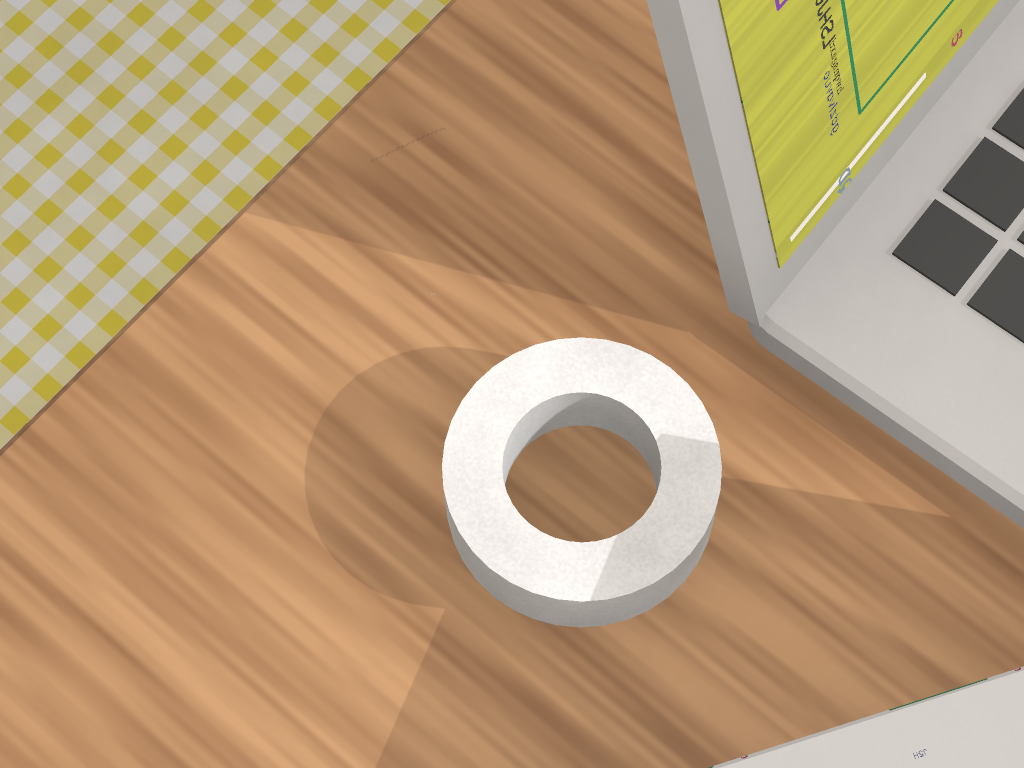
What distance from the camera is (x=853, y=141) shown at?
0.46 m

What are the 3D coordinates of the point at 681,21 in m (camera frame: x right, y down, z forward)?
(0.029, -0.063, 0.381)

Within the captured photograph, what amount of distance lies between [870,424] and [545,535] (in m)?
0.08

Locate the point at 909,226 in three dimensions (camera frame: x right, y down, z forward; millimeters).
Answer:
(85, -34, 469)

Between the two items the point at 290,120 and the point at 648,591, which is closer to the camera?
the point at 648,591

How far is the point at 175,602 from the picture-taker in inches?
17.84

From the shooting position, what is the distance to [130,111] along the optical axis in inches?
47.31

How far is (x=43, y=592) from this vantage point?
45.4 centimetres

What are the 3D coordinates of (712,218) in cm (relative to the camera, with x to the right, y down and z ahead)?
(4.0, -3.3, 43.6)

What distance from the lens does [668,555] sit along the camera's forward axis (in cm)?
43.6

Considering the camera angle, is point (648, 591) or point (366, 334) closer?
point (648, 591)

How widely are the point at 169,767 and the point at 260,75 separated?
810mm

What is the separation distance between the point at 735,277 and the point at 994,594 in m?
0.08

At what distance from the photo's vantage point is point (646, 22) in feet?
1.65

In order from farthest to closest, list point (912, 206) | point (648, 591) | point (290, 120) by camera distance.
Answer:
1. point (290, 120)
2. point (912, 206)
3. point (648, 591)

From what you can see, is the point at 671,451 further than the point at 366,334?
No

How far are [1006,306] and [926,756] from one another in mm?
108

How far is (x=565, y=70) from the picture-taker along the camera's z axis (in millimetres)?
498

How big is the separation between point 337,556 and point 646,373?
74 mm

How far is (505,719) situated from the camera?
0.44 m

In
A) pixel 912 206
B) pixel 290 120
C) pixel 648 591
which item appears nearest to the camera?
pixel 648 591

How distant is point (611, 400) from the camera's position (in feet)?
1.47

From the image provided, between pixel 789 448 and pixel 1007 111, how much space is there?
8.9cm
